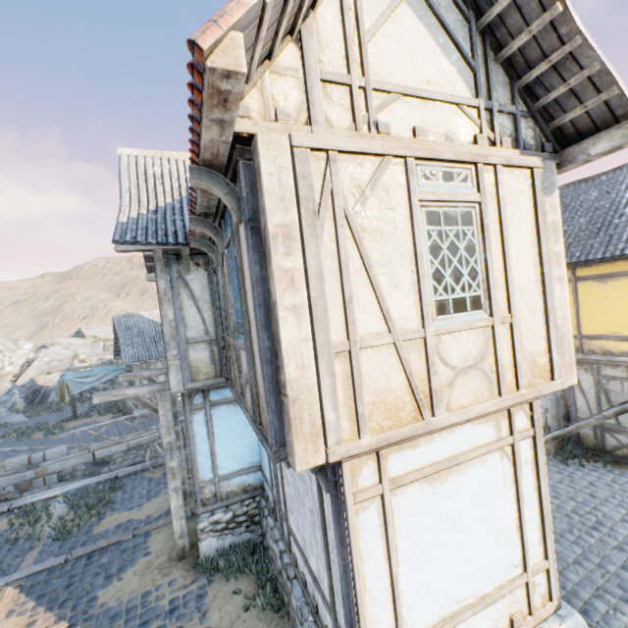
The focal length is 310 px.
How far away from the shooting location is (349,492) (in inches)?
124

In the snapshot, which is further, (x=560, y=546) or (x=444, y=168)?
(x=560, y=546)

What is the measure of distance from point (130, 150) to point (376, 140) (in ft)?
25.6

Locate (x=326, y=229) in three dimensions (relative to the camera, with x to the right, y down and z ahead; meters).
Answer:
(0.12, -0.80, 2.95)

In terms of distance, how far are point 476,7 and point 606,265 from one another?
839cm

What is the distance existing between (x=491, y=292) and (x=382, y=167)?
192 centimetres

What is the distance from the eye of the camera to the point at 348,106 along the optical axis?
3188mm

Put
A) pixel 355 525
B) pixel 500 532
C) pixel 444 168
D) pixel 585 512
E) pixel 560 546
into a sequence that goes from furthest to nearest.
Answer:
1. pixel 585 512
2. pixel 560 546
3. pixel 500 532
4. pixel 444 168
5. pixel 355 525

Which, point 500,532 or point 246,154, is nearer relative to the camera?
point 246,154

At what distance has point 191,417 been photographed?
7250 mm

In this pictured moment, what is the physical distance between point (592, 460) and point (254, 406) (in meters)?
10.8

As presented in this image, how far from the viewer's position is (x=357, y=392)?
2986 mm

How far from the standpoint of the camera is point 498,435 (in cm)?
398

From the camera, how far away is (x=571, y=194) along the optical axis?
36.9 feet

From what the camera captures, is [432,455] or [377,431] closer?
[377,431]

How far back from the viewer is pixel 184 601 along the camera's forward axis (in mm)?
6148

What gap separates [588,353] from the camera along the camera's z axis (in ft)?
30.8

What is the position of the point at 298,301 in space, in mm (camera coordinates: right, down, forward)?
(-137, -111, 2832)

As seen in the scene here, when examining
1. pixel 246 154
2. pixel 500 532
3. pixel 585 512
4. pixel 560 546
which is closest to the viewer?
pixel 246 154

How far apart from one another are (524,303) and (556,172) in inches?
82.4

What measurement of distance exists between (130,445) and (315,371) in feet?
53.9

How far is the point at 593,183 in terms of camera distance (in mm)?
10844

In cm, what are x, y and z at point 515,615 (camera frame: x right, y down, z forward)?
(255, 381, 397)
